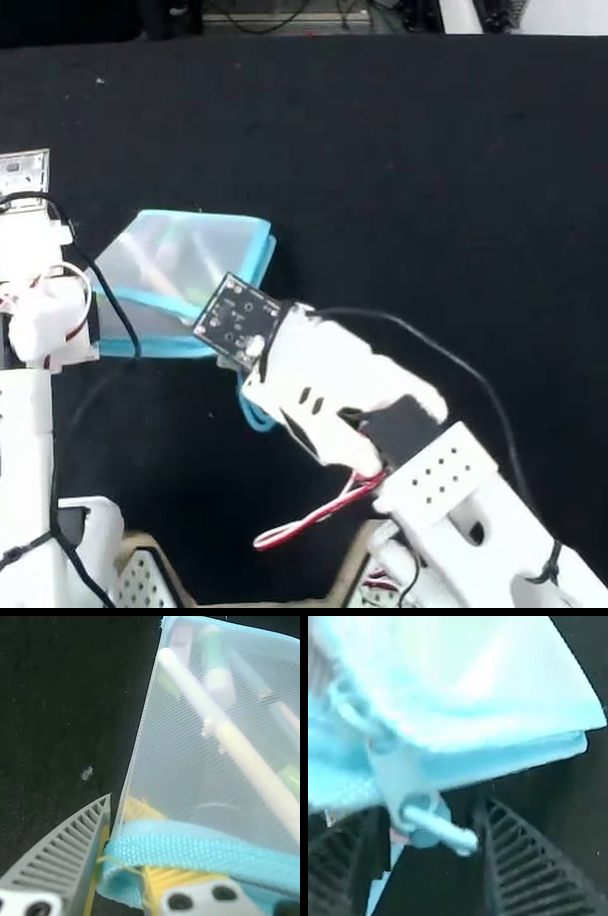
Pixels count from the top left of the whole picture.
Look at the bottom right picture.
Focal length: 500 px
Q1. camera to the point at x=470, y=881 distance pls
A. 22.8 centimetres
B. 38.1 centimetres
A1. A.

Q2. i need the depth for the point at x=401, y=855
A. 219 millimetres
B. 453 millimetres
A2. A.

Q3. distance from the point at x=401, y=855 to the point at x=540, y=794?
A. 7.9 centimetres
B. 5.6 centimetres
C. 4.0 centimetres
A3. A.

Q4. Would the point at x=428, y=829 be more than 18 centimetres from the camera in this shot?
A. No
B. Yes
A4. A.

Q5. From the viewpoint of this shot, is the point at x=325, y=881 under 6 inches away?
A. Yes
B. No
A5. A.

